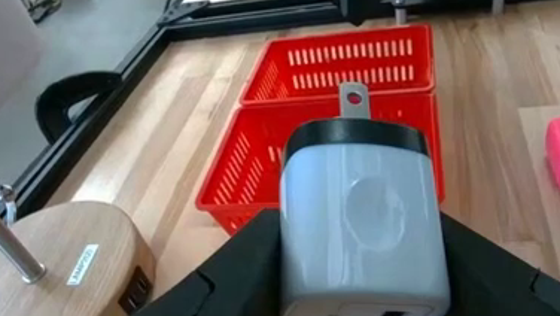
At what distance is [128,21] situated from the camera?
10.277 feet

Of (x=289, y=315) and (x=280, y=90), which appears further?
(x=280, y=90)

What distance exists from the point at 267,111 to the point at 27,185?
23.8cm

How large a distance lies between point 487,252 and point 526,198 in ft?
0.917

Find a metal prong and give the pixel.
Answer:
(355, 108)

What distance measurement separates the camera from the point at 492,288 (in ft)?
0.226

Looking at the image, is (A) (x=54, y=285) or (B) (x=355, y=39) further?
(B) (x=355, y=39)

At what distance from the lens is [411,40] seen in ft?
1.435

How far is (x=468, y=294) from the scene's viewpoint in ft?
0.250

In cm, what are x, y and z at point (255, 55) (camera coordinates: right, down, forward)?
(-2.9, -12.4, 58.7)

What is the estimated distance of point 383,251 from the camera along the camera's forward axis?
0.084 metres

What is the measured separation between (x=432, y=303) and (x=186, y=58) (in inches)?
23.01

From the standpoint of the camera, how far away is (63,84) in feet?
1.761

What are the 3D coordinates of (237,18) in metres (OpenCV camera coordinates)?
(-0.055, -0.184, 0.640)

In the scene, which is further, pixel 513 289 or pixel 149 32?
pixel 149 32

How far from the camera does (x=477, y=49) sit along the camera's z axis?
483 mm

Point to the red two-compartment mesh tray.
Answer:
[273, 136]

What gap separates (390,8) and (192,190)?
33.5 centimetres

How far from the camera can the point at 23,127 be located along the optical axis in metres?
2.540
